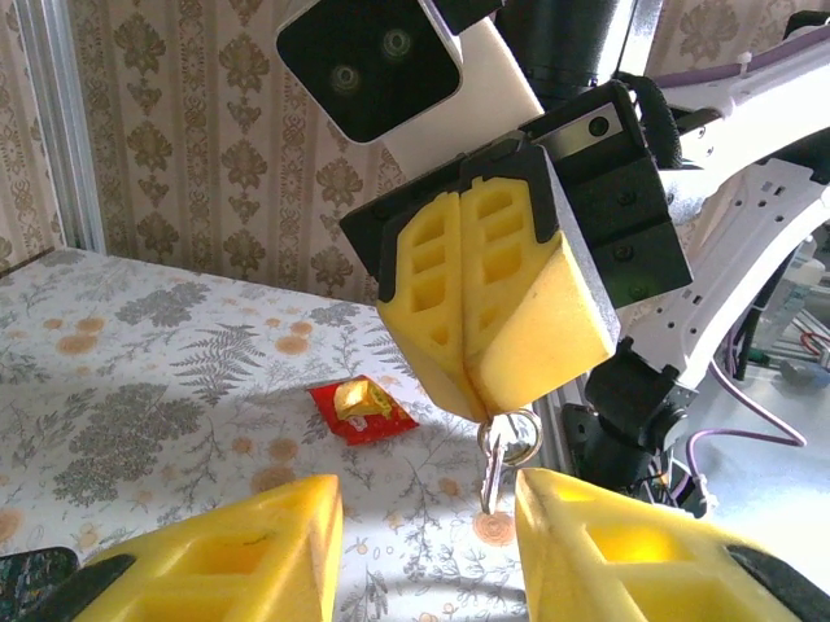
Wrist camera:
Q1. Compute the distance from the fingertips to the red packet at column 361, row 414.
a) 22 cm
b) 88 cm
c) 177 cm
d) 44 cm
A1. d) 44 cm

